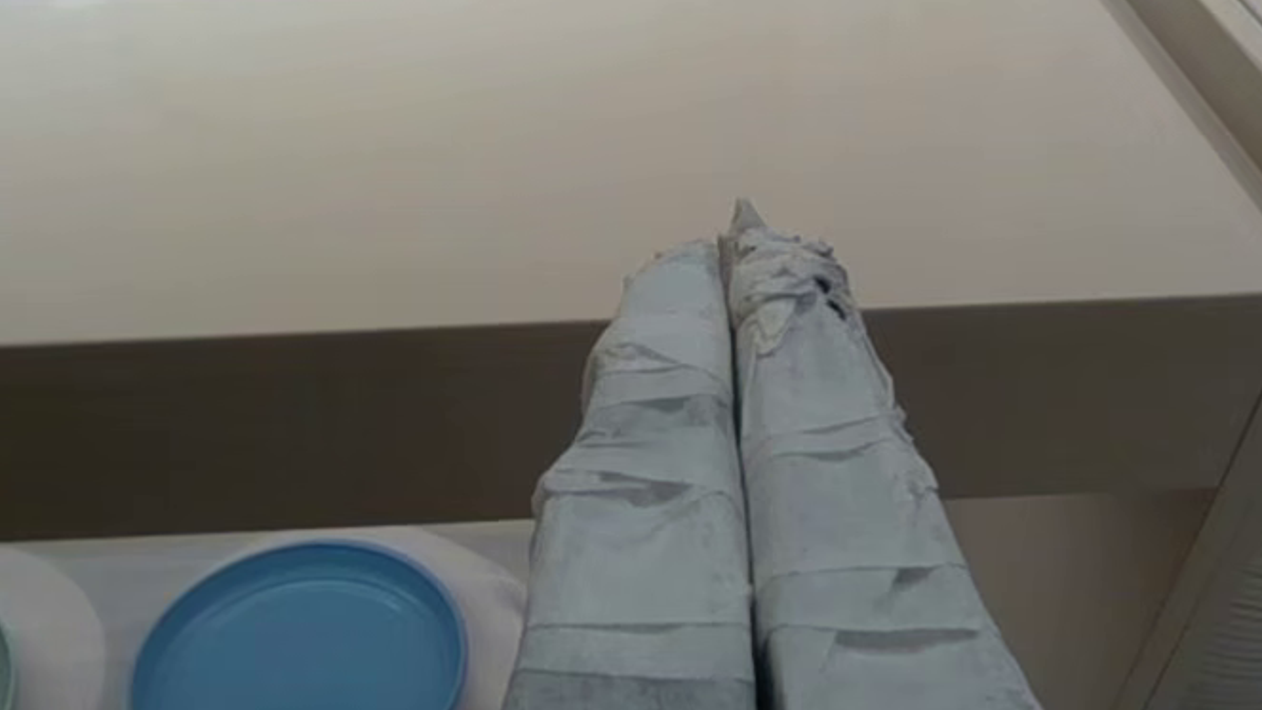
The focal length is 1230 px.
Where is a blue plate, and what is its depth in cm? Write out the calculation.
Pixel: (303, 659)
Opposite edges: (134, 677), (463, 677)
Apparent span = 463 - 134 = 329 px
Real span ≈ 19.1 cm
Depth = focal length × real span / apparent span = 1230 × 19.1 / 329 = 71.4 cm
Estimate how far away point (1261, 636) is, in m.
0.68
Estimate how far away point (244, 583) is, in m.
0.77
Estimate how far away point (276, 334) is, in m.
0.36
